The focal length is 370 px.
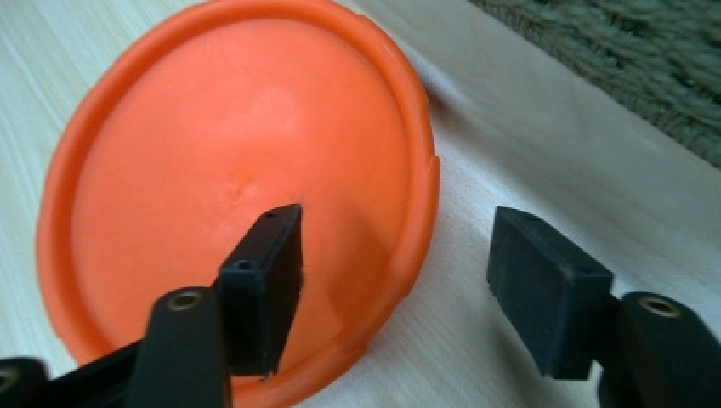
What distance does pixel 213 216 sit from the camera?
139 millimetres

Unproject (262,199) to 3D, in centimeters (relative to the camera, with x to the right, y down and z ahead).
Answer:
(-3.6, -0.1, 13.7)

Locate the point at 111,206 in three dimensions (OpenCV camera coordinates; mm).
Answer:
(-97, 1, 144)

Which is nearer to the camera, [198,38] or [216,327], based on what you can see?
[216,327]

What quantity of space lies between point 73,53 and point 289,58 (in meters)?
0.141

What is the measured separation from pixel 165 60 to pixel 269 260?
0.123m

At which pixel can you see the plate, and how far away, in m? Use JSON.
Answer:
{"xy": [230, 152], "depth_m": 0.142}

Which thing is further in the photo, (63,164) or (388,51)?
(63,164)

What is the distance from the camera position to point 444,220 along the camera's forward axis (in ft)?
0.398

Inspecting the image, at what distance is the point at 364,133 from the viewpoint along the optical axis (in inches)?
4.90

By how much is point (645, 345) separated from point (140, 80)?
180mm

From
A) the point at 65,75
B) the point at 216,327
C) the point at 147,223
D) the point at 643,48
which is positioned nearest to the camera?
the point at 216,327

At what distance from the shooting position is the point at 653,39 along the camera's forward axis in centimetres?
9.1

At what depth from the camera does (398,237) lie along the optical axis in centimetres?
10.4

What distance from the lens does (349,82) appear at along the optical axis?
5.05 inches

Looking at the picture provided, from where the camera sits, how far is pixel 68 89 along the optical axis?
0.189m

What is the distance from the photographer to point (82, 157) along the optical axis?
14.8 cm
